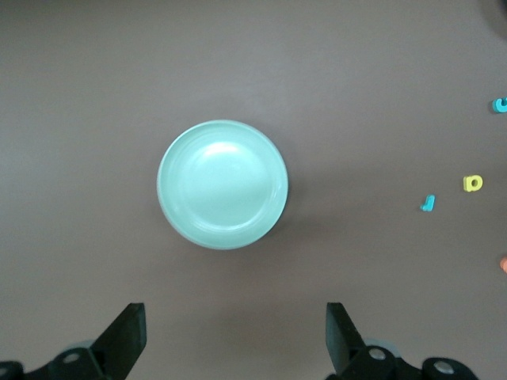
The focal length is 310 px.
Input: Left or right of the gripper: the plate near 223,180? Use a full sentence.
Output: The side of the gripper that the plate near 223,180 is on is the left.
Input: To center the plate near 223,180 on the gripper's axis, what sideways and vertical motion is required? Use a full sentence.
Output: Aligning the claw with the plate near 223,180 in the tool frame takes 42 mm left and 55 mm up.
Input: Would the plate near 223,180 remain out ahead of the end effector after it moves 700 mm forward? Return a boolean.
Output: false
